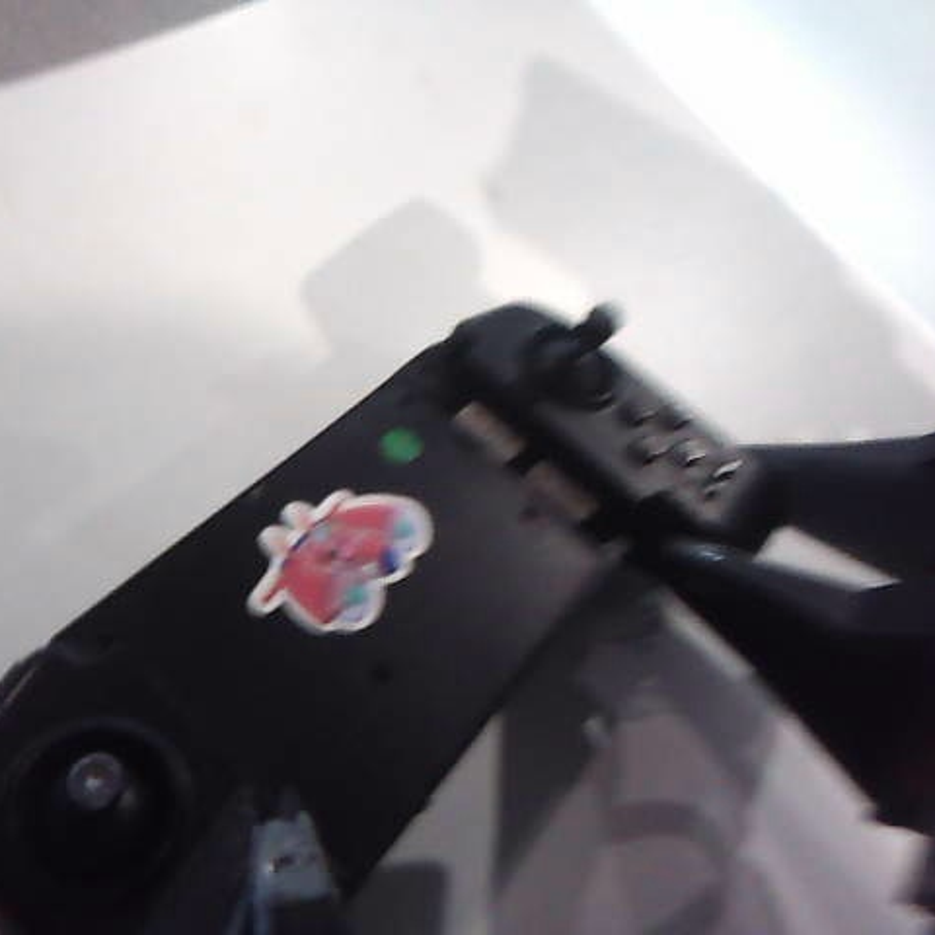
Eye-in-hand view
Input: Determine whether the red-and-white cartoon sticker at (337, 554) is narrower than 2 cm. True or false?
Output: false
